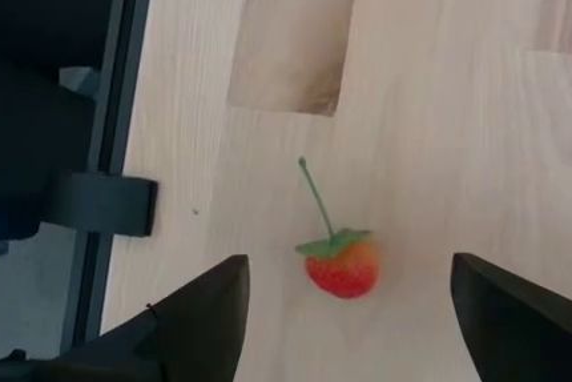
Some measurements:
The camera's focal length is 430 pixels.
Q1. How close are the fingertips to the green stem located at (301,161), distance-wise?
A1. 7.2 centimetres.

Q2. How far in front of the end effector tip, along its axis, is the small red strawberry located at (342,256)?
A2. 3.9 centimetres.

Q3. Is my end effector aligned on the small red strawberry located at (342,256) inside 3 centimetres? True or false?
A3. True.

